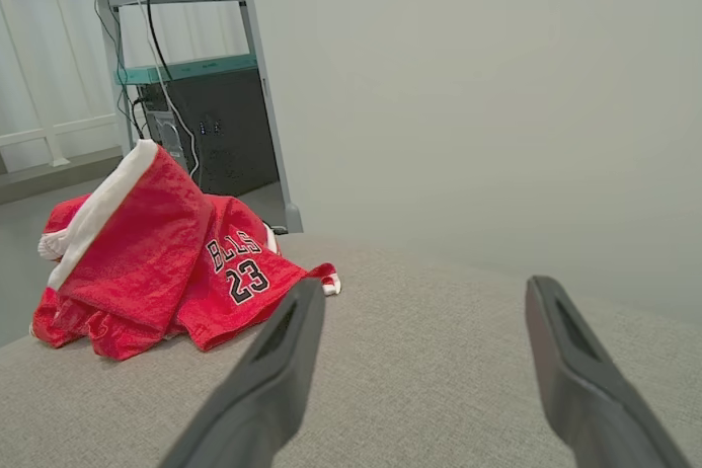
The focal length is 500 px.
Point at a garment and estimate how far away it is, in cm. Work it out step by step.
Location: (172, 267)
Edge pixels: (122, 359), (231, 198)
Apparent span = √((231 - 122)² + (359 - 198)²) = 194 px
Actual span ≈ 16.1 cm
Distance from the camera = focal length · actual span / apparent span = 500 · 16.1 / 194 = 41.5 cm
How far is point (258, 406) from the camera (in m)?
0.07
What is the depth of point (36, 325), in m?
0.42
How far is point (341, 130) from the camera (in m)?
0.94
